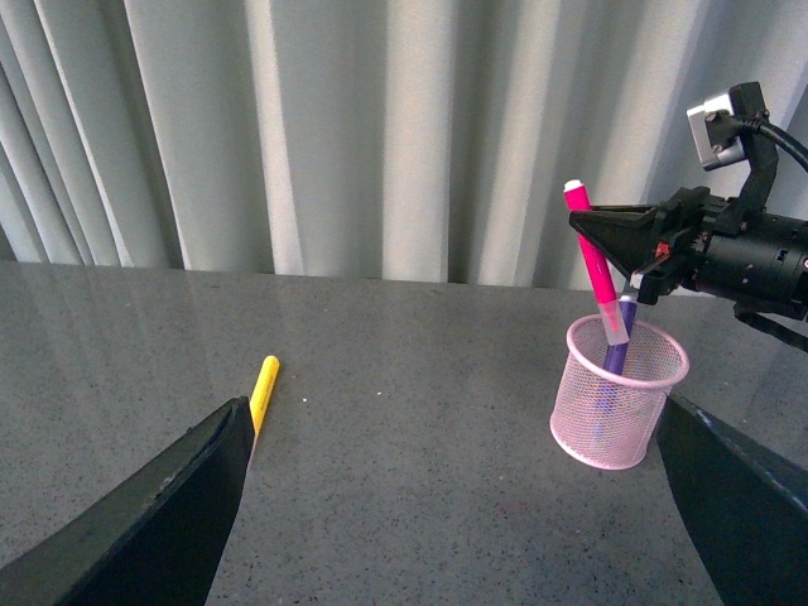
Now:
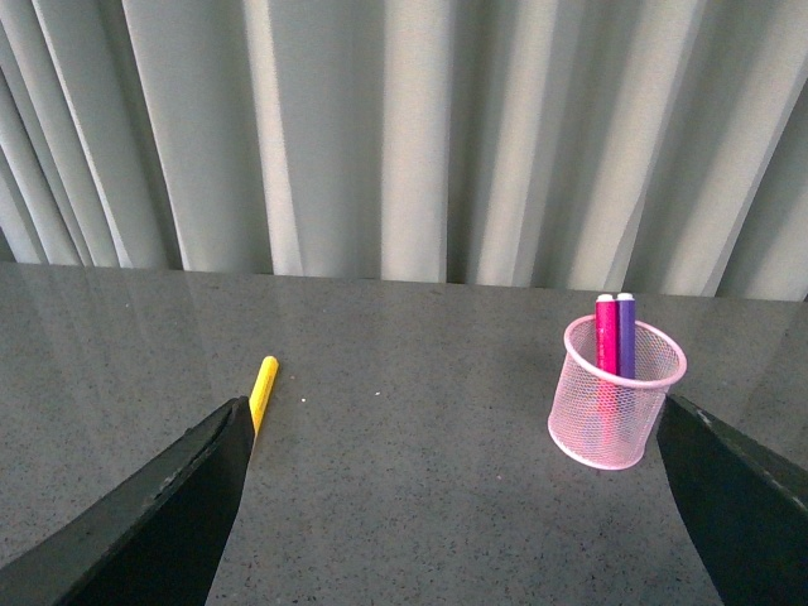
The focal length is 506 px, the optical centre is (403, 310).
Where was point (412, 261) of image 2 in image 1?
[413, 261]
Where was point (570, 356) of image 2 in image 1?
[572, 356]
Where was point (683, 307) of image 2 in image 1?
[685, 307]
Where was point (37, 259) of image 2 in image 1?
[37, 258]
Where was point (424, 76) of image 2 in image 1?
[426, 75]
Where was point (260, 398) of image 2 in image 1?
[261, 398]
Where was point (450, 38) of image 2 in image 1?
[452, 37]
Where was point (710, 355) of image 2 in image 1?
[711, 356]
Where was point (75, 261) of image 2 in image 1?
[75, 260]
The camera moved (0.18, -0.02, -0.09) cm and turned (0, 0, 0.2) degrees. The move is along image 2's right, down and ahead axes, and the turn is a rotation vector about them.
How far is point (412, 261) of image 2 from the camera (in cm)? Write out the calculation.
Match in image 1: (413, 261)
Lens distortion: small
Corrected for the turn = (413, 261) rotated by (0, 0, -0.2) degrees = (413, 261)
Disparity in x = 413 - 412 = 1 px, too small to triangulate
Depth ≈ 66.2 cm
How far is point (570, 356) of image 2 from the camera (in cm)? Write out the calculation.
Match in image 1: (572, 356)
Lens distortion: small
Corrected for the turn = (572, 356) rotated by (0, 0, -0.2) degrees = (572, 355)
Disparity in x = 572 - 570 = 2 px, too small to triangulate
Depth ≈ 39.2 cm
